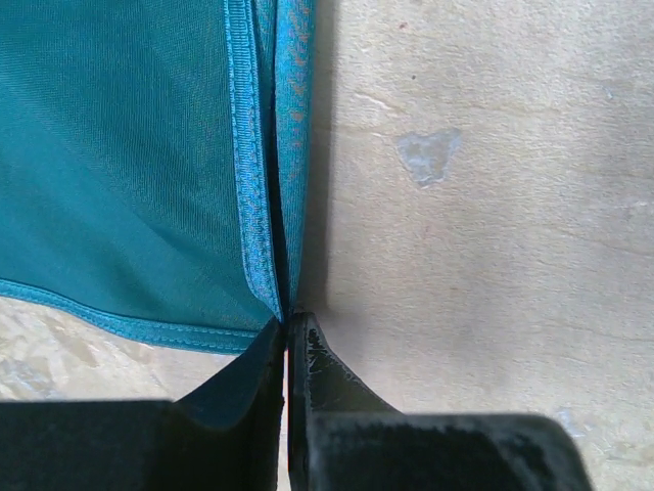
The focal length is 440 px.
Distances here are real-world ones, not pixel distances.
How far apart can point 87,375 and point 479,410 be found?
6.46 inches

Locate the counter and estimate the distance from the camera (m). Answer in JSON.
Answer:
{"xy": [543, 205], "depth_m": 0.124}

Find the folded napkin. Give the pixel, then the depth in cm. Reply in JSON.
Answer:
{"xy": [83, 153], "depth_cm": 14.4}

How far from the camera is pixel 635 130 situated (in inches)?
4.43

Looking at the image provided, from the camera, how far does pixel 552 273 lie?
13.2 cm

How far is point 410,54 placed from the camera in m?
0.12

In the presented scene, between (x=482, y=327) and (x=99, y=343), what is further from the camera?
(x=99, y=343)

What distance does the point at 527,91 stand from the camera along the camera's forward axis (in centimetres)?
11.4

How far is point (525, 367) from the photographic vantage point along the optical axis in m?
0.15

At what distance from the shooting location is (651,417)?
14.5 cm

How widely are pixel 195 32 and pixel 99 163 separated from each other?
0.05 m

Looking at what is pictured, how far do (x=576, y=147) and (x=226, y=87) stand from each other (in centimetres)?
9.8

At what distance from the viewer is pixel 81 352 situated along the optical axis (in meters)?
0.18

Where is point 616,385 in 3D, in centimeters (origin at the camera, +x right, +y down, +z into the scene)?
(9.4, 4.5, 14.2)

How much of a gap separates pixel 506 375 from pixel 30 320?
0.629 feet

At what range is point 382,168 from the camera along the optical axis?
0.13 metres

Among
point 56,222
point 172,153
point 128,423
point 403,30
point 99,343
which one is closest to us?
point 128,423

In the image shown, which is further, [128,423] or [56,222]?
[56,222]

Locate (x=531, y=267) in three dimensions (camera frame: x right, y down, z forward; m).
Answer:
(0.061, 0.007, 0.132)
